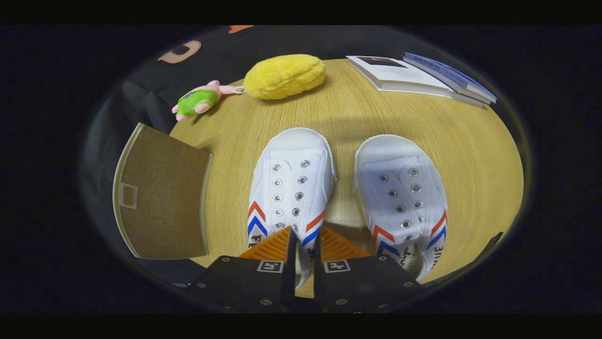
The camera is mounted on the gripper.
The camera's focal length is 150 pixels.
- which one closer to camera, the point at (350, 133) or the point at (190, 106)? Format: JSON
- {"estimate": "point at (350, 133)"}
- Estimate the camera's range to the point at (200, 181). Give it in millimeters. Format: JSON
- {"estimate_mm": 218}
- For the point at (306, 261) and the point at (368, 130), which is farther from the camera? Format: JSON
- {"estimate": "point at (368, 130)"}
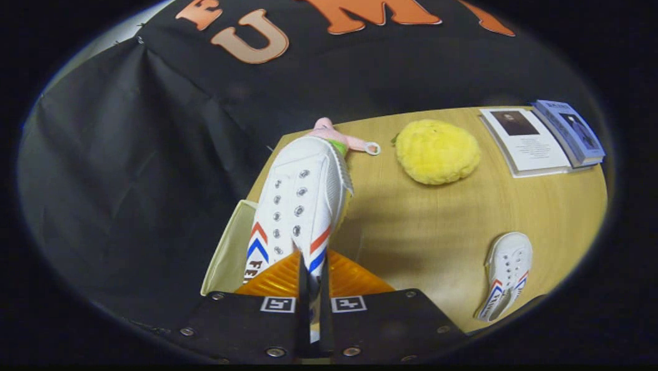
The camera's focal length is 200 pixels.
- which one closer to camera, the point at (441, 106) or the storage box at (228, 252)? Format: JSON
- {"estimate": "storage box at (228, 252)"}
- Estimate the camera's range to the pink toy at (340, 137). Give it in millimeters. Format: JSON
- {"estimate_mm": 458}
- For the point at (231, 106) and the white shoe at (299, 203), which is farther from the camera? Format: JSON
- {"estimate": "point at (231, 106)"}
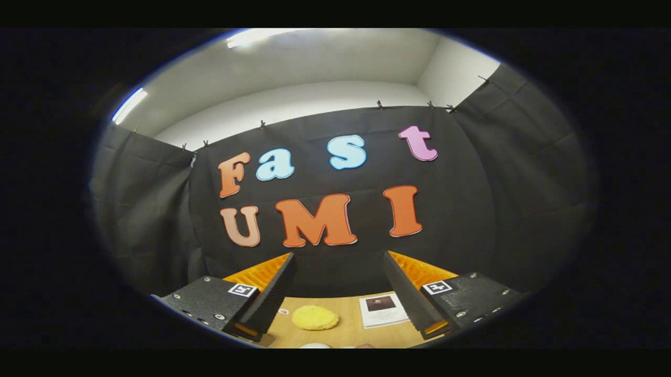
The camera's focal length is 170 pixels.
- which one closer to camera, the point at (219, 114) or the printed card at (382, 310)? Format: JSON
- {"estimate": "printed card at (382, 310)"}
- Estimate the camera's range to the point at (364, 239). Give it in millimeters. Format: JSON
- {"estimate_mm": 668}
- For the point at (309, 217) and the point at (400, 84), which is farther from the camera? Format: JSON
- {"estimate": "point at (400, 84)"}
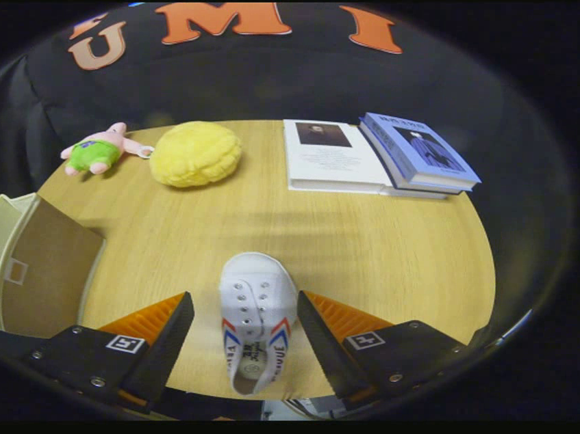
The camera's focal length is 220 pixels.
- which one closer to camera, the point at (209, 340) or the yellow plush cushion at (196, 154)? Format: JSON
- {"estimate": "point at (209, 340)"}
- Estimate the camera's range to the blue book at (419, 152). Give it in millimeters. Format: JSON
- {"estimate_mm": 360}
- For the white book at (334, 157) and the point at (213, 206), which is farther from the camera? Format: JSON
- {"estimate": "white book at (334, 157)"}
